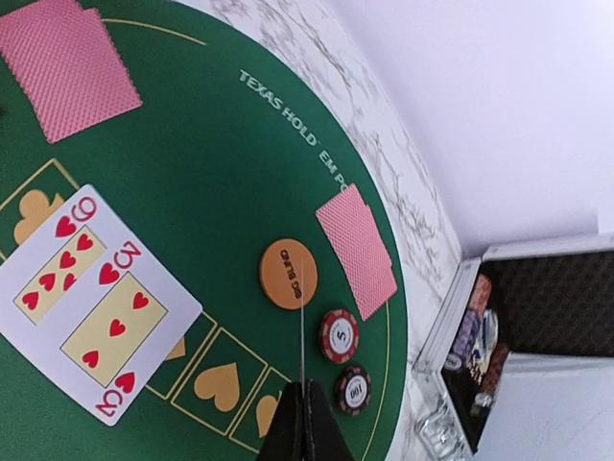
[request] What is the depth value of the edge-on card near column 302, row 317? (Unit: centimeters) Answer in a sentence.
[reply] Looking through the camera, the edge-on card near column 302, row 317 is about 22.6 cm away.
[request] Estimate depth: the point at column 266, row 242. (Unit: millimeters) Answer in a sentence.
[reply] In camera coordinates, the point at column 266, row 242 has a depth of 222 mm.
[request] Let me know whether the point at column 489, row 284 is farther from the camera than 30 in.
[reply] Nope.
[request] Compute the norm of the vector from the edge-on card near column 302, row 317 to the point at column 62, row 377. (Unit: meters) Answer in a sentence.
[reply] The real-world distance between the edge-on card near column 302, row 317 and the point at column 62, row 377 is approximately 0.158 m.
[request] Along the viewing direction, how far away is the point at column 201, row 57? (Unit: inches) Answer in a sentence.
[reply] The point at column 201, row 57 appears at a camera distance of 8.5 in.
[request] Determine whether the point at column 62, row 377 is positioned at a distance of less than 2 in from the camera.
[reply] Nope.
